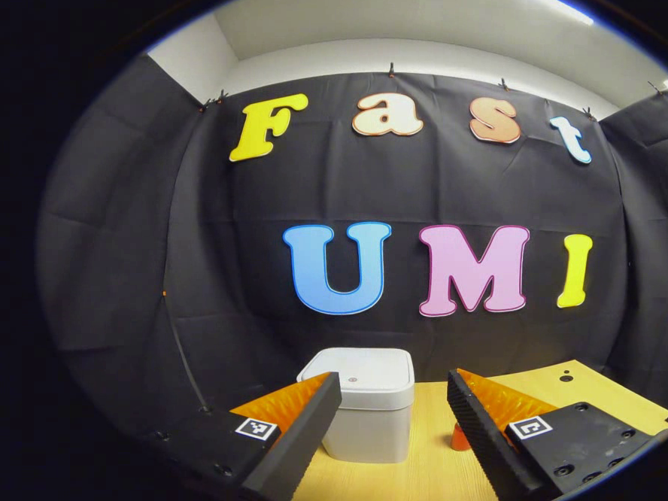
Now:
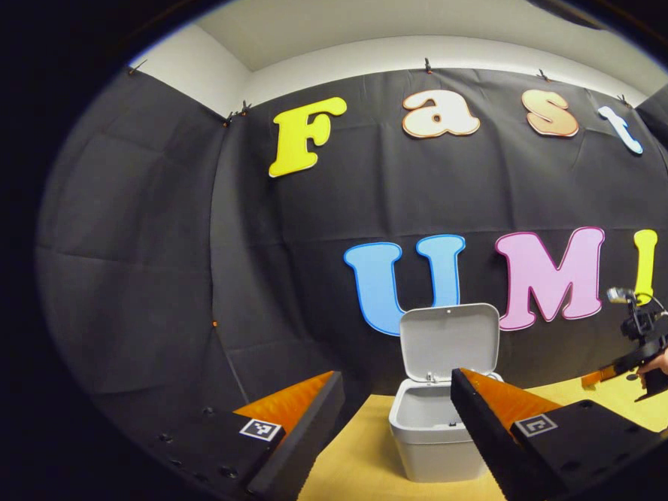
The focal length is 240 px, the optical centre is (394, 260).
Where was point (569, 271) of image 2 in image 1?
[491, 265]
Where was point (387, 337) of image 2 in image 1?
[317, 314]
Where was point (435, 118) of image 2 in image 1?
[383, 118]
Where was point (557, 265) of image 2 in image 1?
[479, 259]
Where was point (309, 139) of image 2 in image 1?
[269, 130]
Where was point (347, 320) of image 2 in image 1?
[281, 295]
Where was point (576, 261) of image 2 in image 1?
[498, 256]
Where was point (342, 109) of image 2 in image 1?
[303, 105]
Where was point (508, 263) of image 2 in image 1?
[430, 252]
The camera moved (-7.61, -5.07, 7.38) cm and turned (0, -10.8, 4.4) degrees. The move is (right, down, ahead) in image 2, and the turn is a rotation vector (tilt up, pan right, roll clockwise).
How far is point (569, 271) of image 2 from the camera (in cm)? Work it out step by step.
Same point in image 1: (491, 265)
Lens distortion: too large to triangulate
Depth ≈ 56.7 cm
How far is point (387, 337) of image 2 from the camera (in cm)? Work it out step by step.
Same point in image 1: (317, 314)
Lens distortion: too large to triangulate
Depth ≈ 68.1 cm
